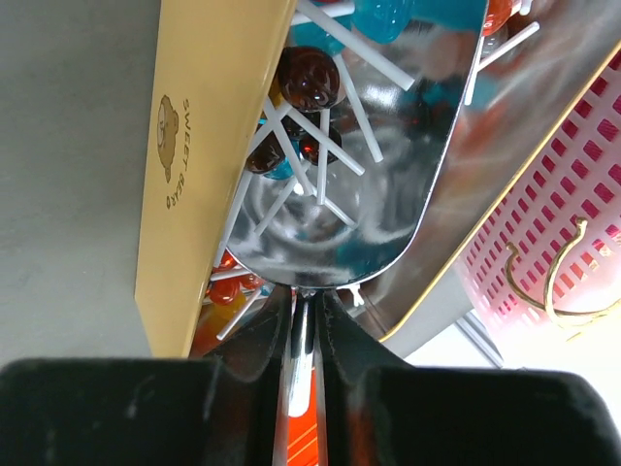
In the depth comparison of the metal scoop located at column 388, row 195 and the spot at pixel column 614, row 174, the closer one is the metal scoop located at column 388, row 195.
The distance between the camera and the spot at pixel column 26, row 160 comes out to 9.5 cm.
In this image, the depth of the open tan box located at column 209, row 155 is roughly 7.1 cm.
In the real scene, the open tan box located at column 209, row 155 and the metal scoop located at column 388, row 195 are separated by 6.4 cm, point to point.
